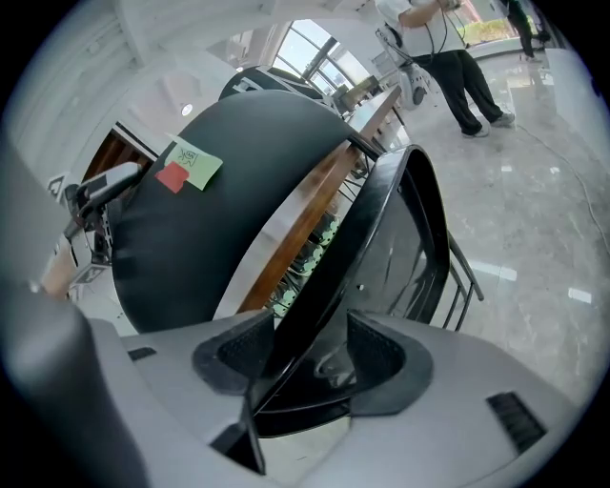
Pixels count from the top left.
Estimate depth: the surface at (189, 149).
About 13.3 centimeters.
For this image, determine the depth of the surface at (242, 296).
About 17.4 centimeters.
How much extra distance from the camera does the surface at (305, 264) have compared with the surface at (185, 230)?
About 105.1 centimeters.
